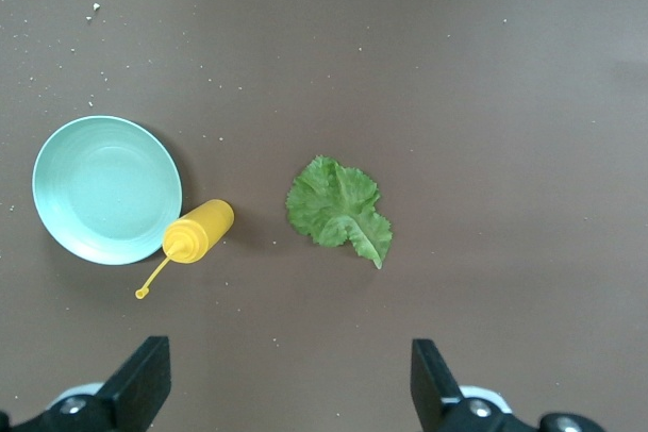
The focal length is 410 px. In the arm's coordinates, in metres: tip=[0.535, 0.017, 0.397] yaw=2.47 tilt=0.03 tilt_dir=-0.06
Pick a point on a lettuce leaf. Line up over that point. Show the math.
Lettuce leaf: at (332, 197)
Where the gripper would land: (319, 203)
Gap right in the image ≈ 0.017 m
Gap up in the image ≈ 0.009 m
Image right, in the arm's axes = (cos(yaw), sin(yaw)) = (cos(2.47), sin(2.47)) = (-0.783, 0.622)
Image up, in the arm's axes = (-sin(yaw), cos(yaw)) = (-0.622, -0.783)
Move = gap right · image right + gap up · image up = 0.017 · (-0.783, 0.622) + 0.009 · (-0.622, -0.783) = (-0.019, 0.004) m
Goal = tip + move = (0.535, 0.017) + (-0.019, 0.004) = (0.516, 0.021) m
Length of the move = √((-0.019)² + 0.004²) = 0.019 m
Lined up to begin with (within 0.02 m)? 0.019 < 0.02, so yes
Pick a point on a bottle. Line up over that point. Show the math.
Bottle: at (193, 234)
Where the gripper would land: (319, 203)
Gap right in the image ≈ -0.126 m
Gap up in the image ≈ -0.009 m
Image right, in the arm's axes = (cos(yaw), sin(yaw)) = (cos(2.47), sin(2.47)) = (-0.783, 0.622)
Image up, in the arm's axes = (-sin(yaw), cos(yaw)) = (-0.622, -0.783)
Move = gap right · image right + gap up · image up = -0.126 · (-0.783, 0.622) + (-0.009) · (-0.622, -0.783) = (0.104, -0.071) m
Goal = tip + move = (0.535, 0.017) + (0.104, -0.071) = (0.639, -0.054) m
Length of the move = √(0.104² + (-0.071)²) = 0.126 m
Lined up to begin with (within 0.02 m)? 0.126 ≥ 0.02, so no
